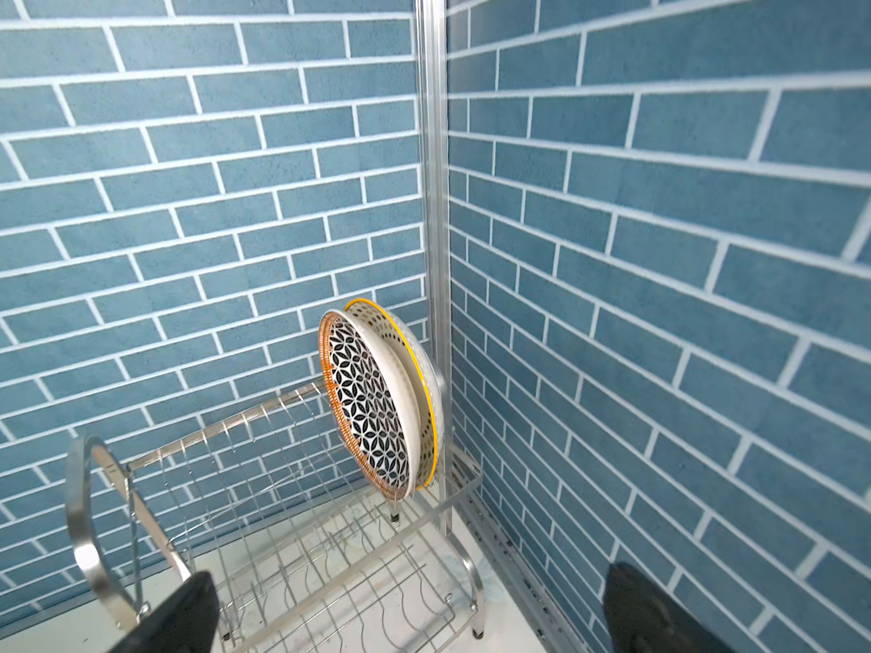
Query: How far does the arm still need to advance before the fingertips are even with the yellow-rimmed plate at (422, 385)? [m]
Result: 0.242
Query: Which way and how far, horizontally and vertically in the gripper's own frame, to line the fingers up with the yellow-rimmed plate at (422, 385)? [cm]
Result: right 1.7 and down 8.9
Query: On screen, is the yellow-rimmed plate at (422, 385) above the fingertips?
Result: yes
